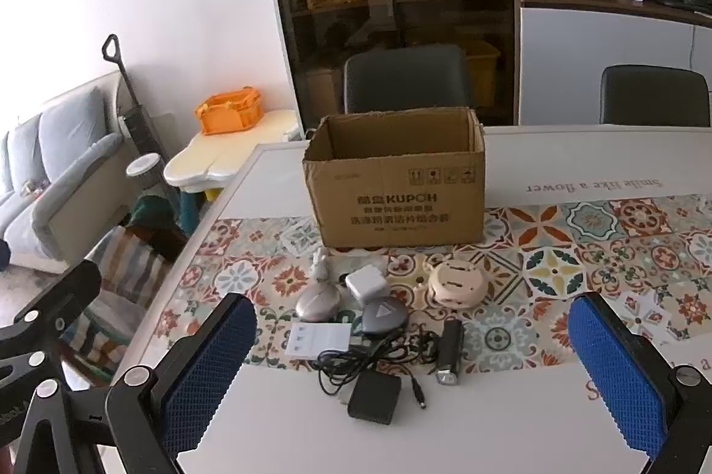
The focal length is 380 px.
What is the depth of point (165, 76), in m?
1.663
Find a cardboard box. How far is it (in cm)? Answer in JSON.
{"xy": [387, 177], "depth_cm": 46.5}
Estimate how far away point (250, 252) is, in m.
0.556
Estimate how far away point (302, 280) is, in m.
0.501
